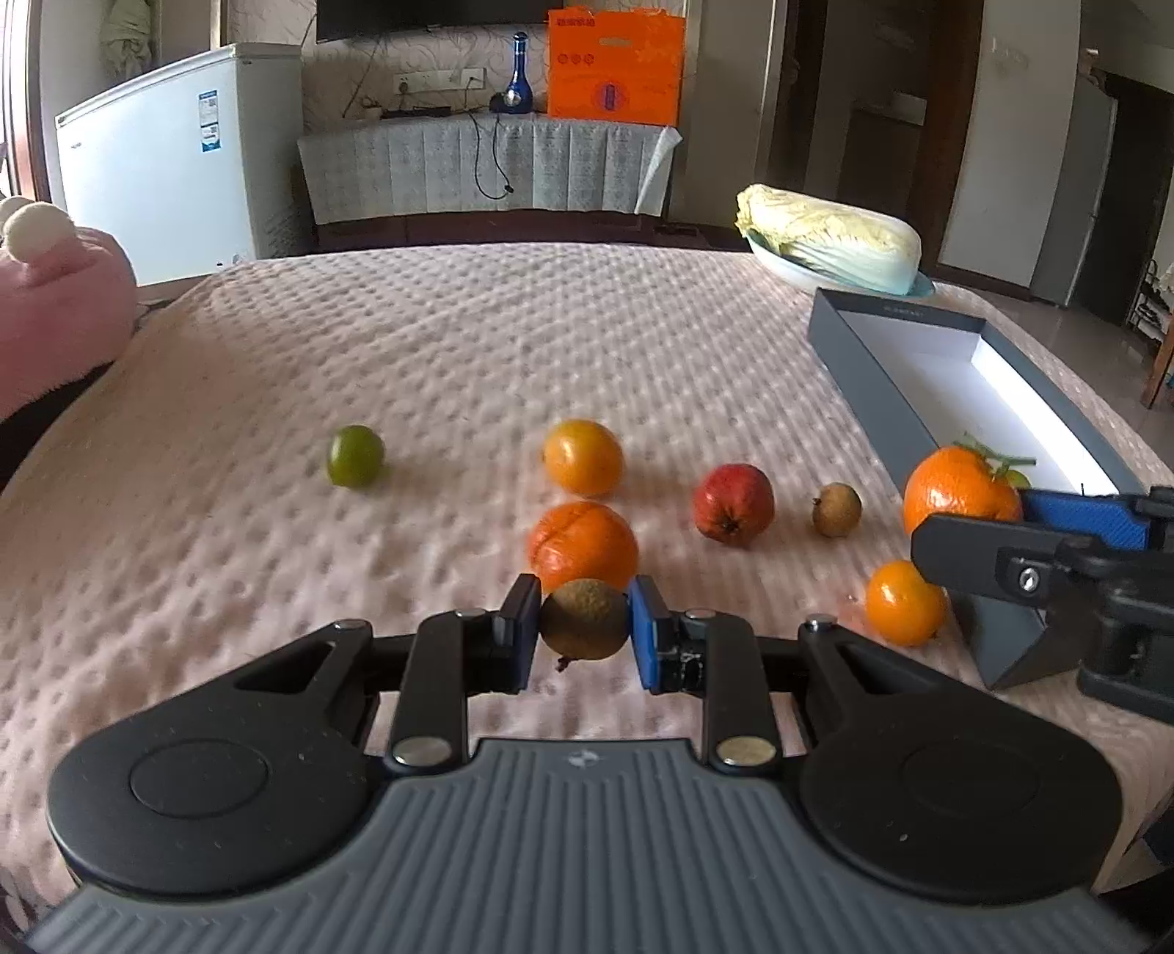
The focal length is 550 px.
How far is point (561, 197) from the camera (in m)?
1.64
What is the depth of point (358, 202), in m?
1.58
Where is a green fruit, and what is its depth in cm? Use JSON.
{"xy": [356, 448], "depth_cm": 23.4}
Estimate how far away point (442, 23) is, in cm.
146.3
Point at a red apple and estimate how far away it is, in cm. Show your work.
Position in the image: (735, 498)
Edge pixels: (733, 464), (733, 544)
Size in pixels = 544 - 464 = 80 px
Actual size ≈ 3.3 cm
Depth = focal length × actual size / size in pixels = 550 × 3.3 / 80 = 22.7 cm
